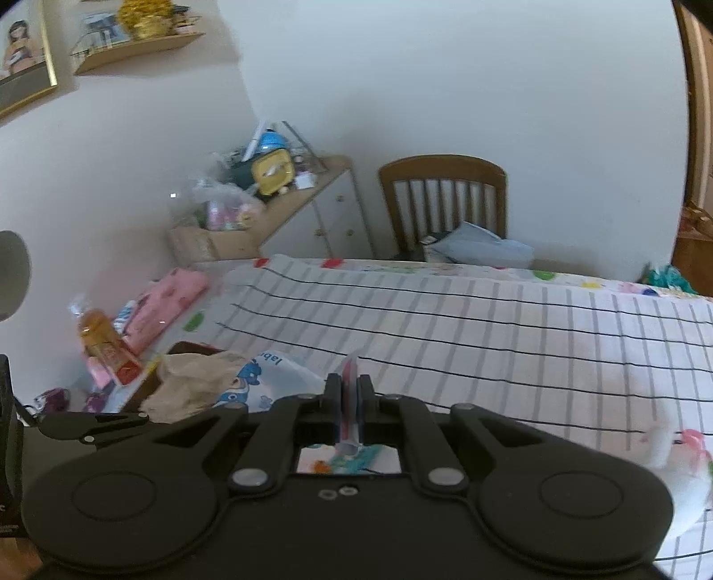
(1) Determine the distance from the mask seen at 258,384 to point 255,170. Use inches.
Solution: 34.7
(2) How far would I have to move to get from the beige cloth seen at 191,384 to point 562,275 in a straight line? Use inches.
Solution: 21.2
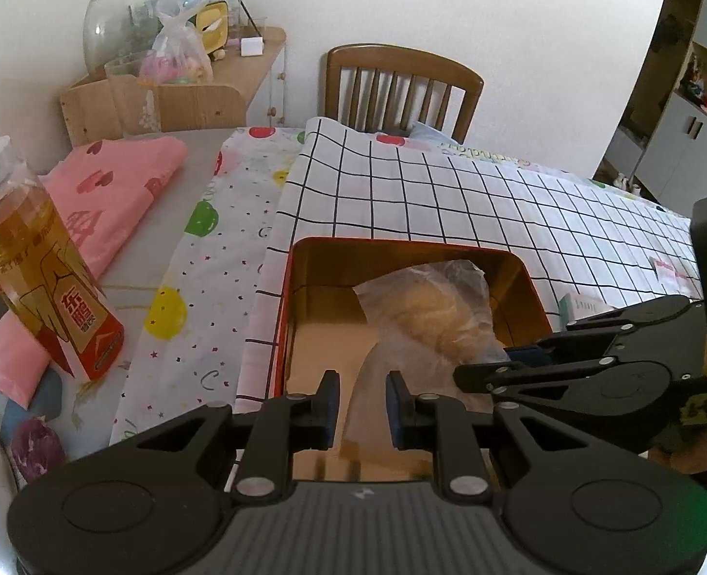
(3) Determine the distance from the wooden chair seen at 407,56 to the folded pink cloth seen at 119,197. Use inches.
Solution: 34.1
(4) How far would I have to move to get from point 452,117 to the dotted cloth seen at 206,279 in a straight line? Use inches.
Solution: 37.5
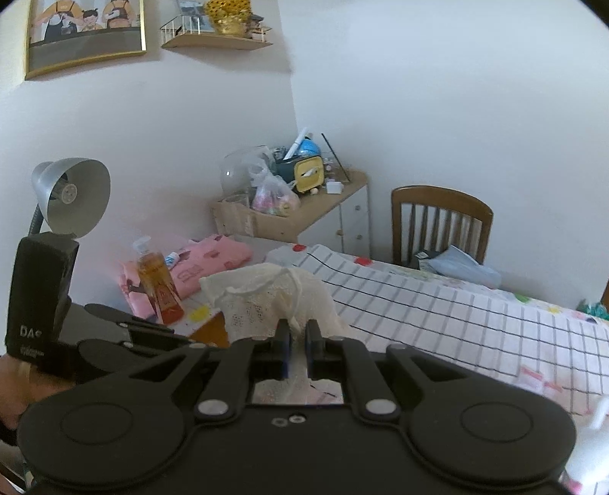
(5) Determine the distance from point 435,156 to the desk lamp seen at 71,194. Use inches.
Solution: 46.6
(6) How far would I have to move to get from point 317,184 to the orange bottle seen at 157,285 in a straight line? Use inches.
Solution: 31.4
